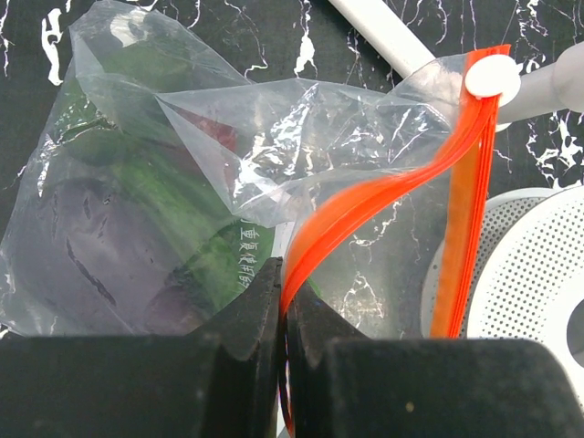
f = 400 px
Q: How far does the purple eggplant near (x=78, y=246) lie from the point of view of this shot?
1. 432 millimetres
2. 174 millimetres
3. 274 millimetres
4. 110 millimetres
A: 3
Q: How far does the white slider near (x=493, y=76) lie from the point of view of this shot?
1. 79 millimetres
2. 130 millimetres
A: 2
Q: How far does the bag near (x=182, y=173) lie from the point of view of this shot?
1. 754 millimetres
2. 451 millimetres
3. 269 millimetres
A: 3
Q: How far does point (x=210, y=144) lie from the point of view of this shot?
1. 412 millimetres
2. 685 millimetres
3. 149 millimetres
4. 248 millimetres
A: 4
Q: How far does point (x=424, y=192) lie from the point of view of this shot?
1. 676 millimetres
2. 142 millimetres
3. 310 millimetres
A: 3
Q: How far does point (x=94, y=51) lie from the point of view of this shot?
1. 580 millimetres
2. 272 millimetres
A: 2
